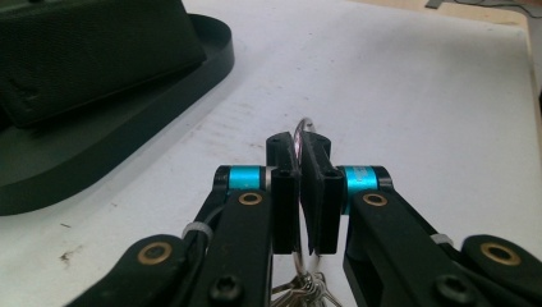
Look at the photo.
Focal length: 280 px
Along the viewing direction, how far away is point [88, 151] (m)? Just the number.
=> 0.196
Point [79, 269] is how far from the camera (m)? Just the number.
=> 0.166
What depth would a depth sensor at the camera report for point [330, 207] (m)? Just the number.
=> 0.082
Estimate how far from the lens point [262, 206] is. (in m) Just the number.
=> 0.071
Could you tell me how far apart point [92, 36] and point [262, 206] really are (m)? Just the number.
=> 0.276
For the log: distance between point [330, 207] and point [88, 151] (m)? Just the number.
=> 0.186
